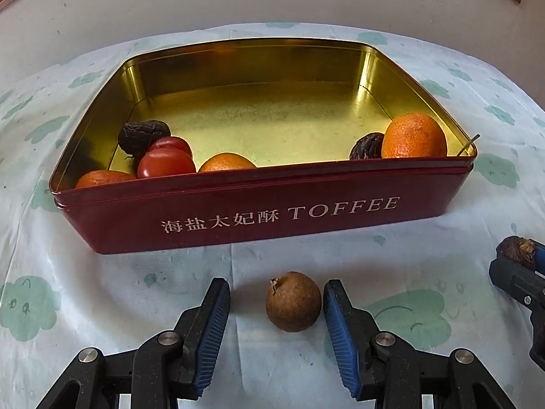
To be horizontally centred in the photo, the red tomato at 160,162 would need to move right.
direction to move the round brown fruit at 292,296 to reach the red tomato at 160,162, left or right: left
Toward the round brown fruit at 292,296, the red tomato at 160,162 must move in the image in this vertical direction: down.
